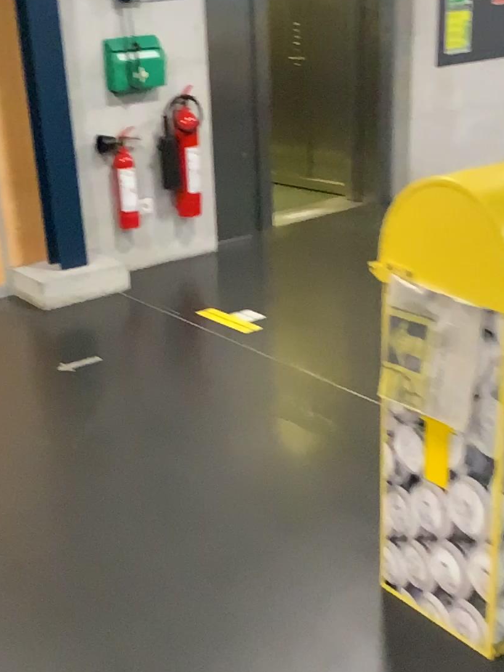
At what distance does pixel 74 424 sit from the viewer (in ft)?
11.6

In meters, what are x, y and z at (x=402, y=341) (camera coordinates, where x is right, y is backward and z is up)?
(0.34, -2.22, -0.01)

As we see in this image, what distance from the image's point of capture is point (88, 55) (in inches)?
197

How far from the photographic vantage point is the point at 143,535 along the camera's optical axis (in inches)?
110

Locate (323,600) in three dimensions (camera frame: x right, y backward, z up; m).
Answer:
(0.18, -2.47, -0.67)

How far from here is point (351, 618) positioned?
239 centimetres

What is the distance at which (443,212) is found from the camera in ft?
6.74

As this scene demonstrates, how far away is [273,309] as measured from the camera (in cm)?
464

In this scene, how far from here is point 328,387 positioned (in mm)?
3741

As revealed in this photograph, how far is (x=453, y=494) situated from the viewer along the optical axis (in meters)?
2.21

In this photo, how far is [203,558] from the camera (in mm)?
2664

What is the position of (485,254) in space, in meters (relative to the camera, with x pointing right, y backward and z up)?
(0.46, -1.98, 0.16)
